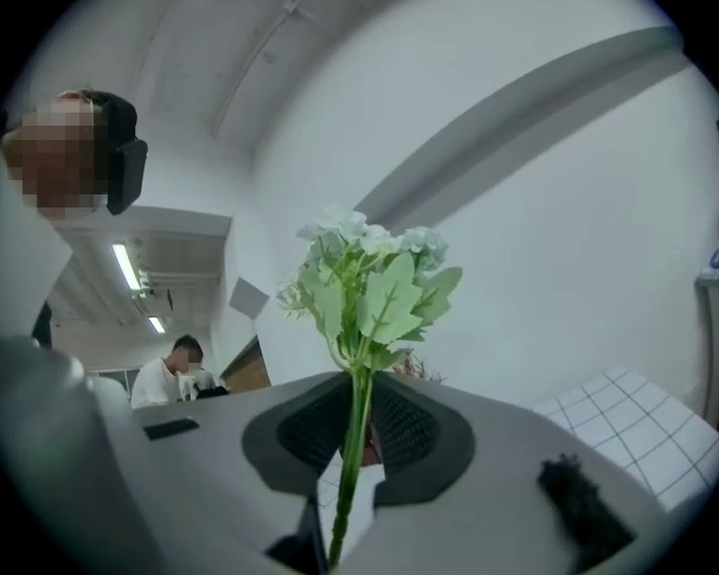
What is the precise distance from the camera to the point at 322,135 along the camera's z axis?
2.201 ft

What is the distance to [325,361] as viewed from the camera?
0.93 meters

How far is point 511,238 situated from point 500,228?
0.139 ft

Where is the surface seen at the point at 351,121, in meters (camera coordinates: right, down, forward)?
(-0.038, -0.657, 0.553)

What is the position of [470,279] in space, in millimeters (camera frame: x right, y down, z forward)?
(325, -23, 470)

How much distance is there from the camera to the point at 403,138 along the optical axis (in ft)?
1.38

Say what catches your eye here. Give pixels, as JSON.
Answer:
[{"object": "flowers", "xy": [368, 280]}]

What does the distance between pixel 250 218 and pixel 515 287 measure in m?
1.45

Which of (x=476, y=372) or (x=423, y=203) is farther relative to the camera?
(x=423, y=203)

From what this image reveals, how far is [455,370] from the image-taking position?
49.8 centimetres

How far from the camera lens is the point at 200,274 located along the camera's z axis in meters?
2.58

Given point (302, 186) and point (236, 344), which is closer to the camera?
point (302, 186)

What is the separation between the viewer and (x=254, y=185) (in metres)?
1.30

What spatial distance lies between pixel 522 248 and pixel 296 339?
103.2 cm

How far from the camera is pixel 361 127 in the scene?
20.41 inches

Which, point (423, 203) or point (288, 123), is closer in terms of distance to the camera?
point (423, 203)

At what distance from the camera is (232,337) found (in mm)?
2173

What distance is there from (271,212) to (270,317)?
63.0cm
